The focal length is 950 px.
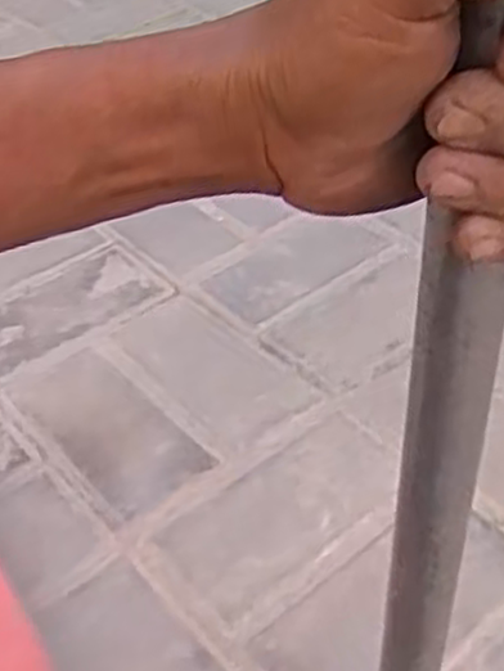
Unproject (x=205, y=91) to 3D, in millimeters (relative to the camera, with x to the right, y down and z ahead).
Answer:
(-11, -59, 226)

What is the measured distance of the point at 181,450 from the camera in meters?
0.759

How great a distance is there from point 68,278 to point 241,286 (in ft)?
0.557

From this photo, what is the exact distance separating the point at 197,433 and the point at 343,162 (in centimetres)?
56.0

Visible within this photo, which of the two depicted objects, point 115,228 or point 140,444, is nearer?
point 140,444

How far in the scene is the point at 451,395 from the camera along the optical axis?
0.291 m

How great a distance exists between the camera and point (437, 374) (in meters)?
0.287

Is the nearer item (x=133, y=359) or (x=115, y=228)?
(x=133, y=359)

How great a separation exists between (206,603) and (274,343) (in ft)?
0.853

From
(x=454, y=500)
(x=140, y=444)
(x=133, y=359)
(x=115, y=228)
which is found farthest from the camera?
(x=115, y=228)

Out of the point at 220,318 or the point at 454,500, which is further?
the point at 220,318

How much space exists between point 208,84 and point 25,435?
0.589 metres

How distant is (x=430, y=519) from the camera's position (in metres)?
0.329

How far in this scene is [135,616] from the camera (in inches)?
25.63

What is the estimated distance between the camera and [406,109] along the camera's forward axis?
0.703 feet

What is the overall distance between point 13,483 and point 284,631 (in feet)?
0.789

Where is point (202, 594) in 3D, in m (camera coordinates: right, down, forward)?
(-0.034, 0.171, 0.661)

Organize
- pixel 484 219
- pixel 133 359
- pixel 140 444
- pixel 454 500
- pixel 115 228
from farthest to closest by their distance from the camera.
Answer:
pixel 115 228 → pixel 133 359 → pixel 140 444 → pixel 454 500 → pixel 484 219

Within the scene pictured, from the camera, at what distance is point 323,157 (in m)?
0.227

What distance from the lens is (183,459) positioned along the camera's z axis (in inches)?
29.64

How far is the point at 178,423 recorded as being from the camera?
30.79 inches

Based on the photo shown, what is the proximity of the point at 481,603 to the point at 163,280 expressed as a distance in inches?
17.05

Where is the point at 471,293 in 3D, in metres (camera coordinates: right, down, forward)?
(0.059, -0.012, 0.261)
